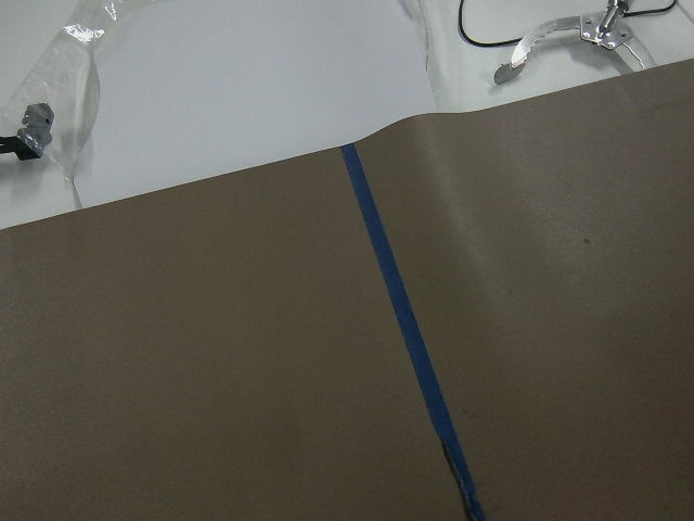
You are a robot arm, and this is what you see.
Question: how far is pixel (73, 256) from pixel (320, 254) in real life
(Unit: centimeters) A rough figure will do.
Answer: ~16 centimeters

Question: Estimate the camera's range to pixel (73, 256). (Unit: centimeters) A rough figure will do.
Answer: Its depth is about 32 centimeters.

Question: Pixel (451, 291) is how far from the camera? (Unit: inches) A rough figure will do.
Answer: Somewhere near 12 inches.

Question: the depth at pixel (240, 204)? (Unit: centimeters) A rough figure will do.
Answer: Estimated at 33 centimeters.

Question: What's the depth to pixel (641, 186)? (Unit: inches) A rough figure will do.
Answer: Depth: 13 inches.

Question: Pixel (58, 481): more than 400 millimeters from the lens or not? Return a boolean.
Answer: False

